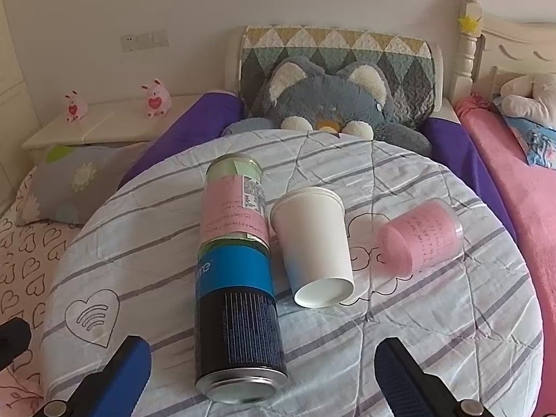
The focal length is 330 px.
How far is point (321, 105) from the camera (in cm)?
89.3
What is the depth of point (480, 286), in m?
0.289
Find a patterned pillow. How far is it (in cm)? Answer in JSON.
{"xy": [408, 63], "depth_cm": 87.8}
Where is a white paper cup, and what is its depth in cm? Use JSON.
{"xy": [307, 220], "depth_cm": 28.7}
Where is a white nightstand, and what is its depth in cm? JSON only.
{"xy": [117, 121], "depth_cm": 126.0}
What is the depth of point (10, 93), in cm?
135.9
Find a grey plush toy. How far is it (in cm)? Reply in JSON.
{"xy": [352, 101], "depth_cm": 87.5}
